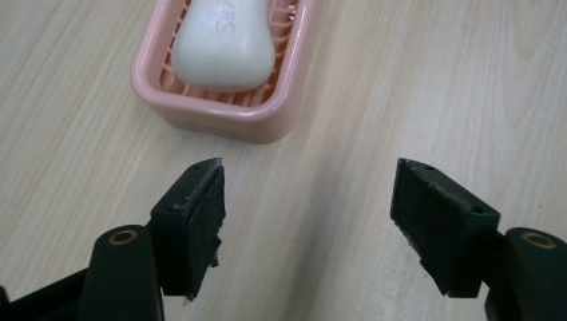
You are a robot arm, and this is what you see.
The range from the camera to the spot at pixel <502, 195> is 15.1 centimeters.
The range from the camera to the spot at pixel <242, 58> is 13.2 centimeters.
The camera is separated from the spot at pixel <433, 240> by 7.9 centimeters.
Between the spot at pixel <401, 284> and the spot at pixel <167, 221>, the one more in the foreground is the spot at pixel <167, 221>.
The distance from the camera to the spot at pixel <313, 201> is 15.8 centimeters.
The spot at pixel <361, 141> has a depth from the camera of 16.3 centimeters.
